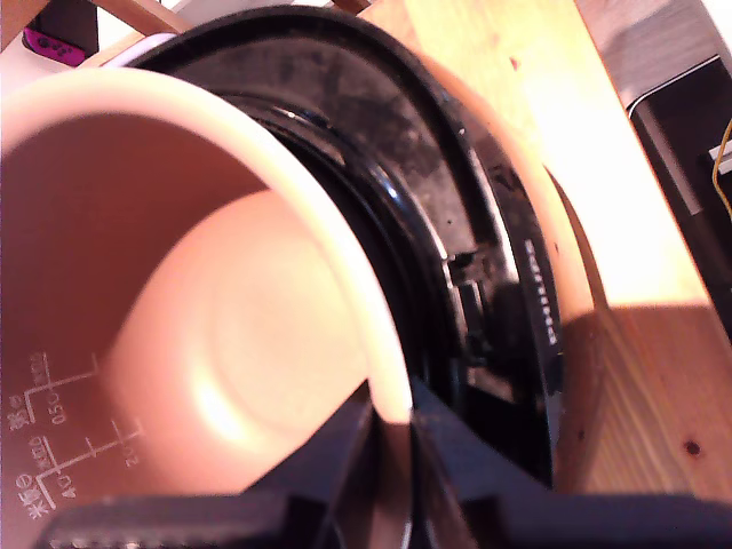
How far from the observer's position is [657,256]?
0.295m

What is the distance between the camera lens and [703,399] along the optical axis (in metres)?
0.282

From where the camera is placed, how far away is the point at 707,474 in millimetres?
278

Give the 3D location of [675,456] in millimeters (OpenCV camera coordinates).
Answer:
(168, 102, 286)

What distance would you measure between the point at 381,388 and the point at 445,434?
0.018 metres

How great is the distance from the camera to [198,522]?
0.056 m

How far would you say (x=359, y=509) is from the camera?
9.9 centimetres

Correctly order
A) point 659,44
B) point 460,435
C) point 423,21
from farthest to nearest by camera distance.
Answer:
point 659,44 > point 423,21 > point 460,435

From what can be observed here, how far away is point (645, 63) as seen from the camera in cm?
98.6

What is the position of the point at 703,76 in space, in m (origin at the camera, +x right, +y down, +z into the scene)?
(0.535, -0.314, 0.830)

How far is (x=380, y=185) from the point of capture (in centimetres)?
16.3

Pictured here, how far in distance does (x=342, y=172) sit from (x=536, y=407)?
3.63 inches

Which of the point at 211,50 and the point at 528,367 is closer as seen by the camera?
the point at 528,367

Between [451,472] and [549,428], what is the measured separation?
0.224 ft

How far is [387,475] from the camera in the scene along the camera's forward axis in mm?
112

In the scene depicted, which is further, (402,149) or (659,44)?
(659,44)

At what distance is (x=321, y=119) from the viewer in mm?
174

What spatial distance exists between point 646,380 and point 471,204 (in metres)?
0.208

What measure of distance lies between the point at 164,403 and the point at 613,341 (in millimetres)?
244

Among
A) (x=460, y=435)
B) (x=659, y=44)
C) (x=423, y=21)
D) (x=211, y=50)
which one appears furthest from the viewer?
(x=659, y=44)

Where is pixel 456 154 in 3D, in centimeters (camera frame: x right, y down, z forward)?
(2.6, -3.5, 15.3)

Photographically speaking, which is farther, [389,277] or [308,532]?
[389,277]

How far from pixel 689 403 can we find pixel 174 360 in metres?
0.267
